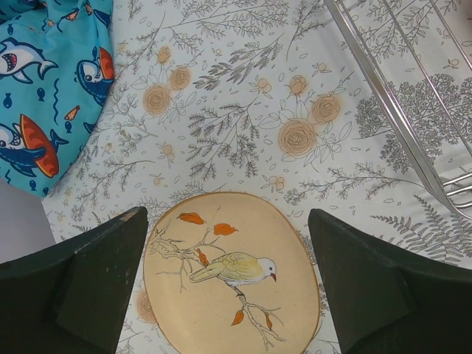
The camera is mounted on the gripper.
Operator: Compared with the jaws, is the bird motif on the left or the right?
Robot: Going by the photo, right.
Operator: How much farther forward along the gripper's axis is the bird motif than the fingertips? A rough figure will do.
Robot: That'd be 5 centimetres.
Operator: Say whether the arm needs to shift left or right to align with the shark-patterned blue cloth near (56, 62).
Robot: Should be left.
